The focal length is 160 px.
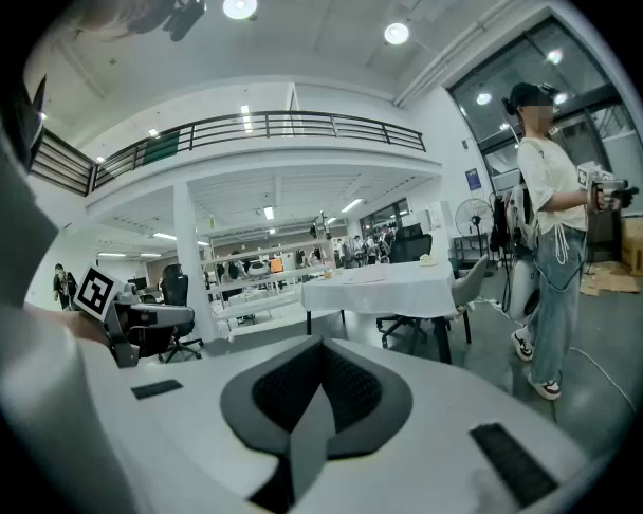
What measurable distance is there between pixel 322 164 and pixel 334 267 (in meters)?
1.707

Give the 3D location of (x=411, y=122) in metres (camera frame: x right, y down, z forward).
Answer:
(2.661, -3.945, 3.421)

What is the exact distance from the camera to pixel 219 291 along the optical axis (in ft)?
6.987

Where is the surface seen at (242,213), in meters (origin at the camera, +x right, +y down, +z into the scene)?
(-2.377, -1.321, 4.413)

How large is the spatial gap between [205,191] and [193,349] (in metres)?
2.893

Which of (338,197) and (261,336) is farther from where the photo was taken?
(338,197)

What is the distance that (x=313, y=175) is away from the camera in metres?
3.206

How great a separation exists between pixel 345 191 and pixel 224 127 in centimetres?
344.2

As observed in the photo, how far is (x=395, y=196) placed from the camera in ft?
15.902

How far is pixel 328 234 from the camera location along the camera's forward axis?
8.109 feet

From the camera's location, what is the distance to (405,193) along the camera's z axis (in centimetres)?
454.3

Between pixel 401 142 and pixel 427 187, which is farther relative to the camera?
pixel 427 187

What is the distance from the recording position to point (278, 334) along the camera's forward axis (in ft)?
6.770

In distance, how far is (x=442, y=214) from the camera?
3.321 m

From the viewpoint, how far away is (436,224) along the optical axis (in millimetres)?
3530

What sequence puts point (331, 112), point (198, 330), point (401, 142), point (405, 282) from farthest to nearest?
point (401, 142)
point (331, 112)
point (198, 330)
point (405, 282)

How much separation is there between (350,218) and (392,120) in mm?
3372

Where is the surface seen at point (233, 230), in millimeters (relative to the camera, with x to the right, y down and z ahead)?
(-1383, -420, 2283)

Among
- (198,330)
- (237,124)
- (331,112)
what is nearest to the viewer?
(198,330)

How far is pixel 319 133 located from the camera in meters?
2.607

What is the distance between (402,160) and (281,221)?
9.347 ft

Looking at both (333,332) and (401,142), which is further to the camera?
(401,142)

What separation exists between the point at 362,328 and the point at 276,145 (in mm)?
2882
